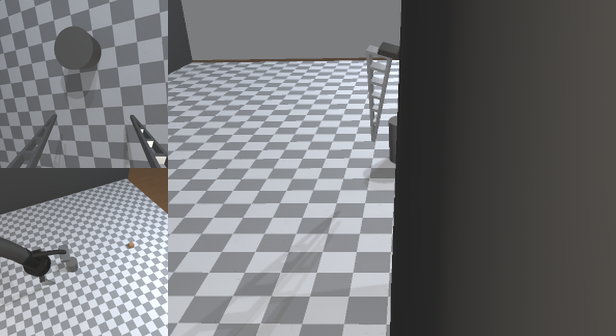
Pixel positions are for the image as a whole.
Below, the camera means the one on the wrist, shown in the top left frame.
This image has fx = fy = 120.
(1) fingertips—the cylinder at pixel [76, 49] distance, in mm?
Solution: 84 mm.
